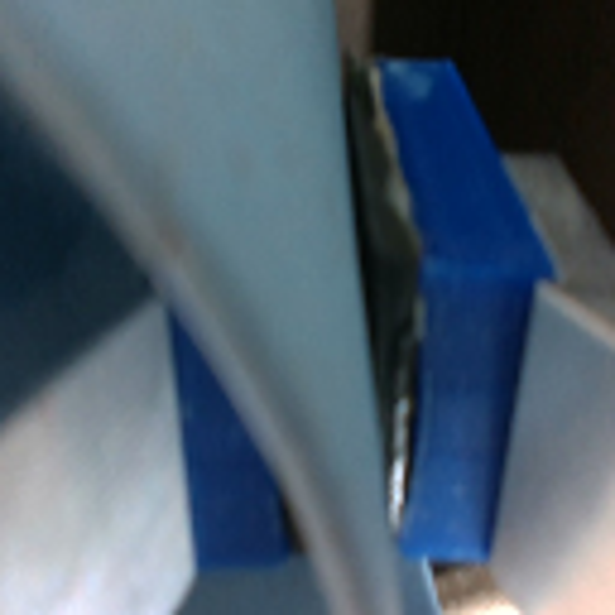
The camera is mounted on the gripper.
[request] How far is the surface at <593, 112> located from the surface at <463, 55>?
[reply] Roughly 15.9cm.
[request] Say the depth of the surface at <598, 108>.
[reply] Depth: 62.4cm.
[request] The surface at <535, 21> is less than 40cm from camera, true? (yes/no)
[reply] No
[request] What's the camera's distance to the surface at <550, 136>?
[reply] The depth is 62.2cm.
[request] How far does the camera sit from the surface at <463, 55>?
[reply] Maybe 57.3cm.
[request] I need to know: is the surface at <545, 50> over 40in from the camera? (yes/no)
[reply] No
